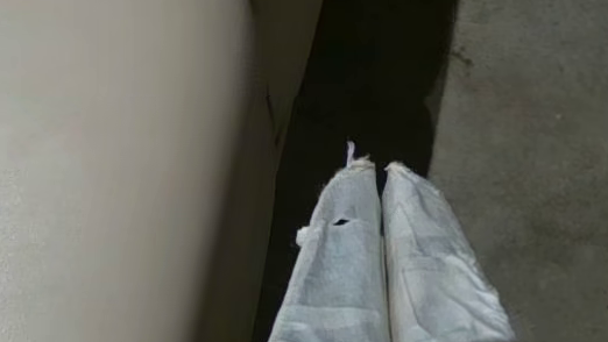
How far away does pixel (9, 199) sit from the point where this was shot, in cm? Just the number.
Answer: 23.5
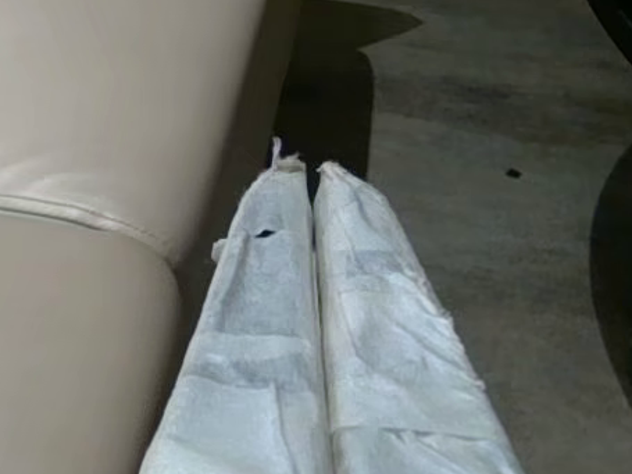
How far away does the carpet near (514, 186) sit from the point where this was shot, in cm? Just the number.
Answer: 118.8
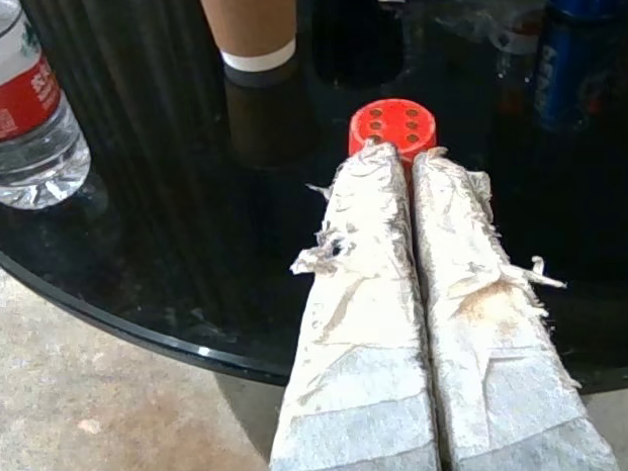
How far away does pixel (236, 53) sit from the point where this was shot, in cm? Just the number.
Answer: 48.3
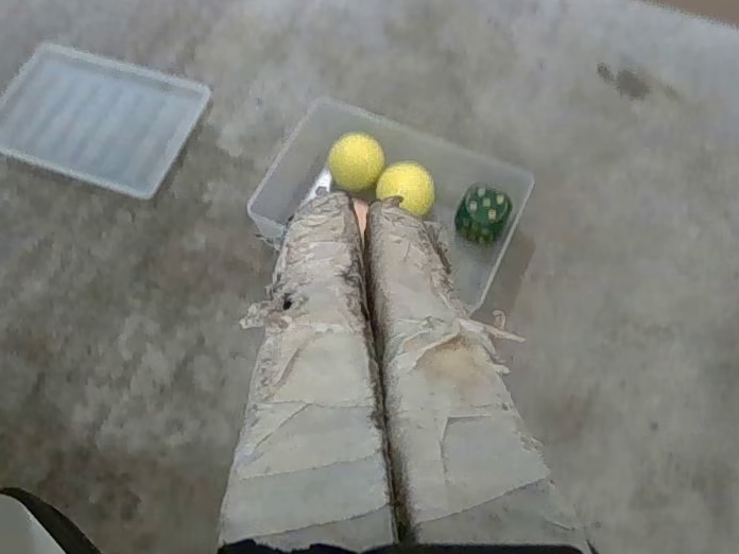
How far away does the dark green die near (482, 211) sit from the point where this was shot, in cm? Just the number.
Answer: 75.4
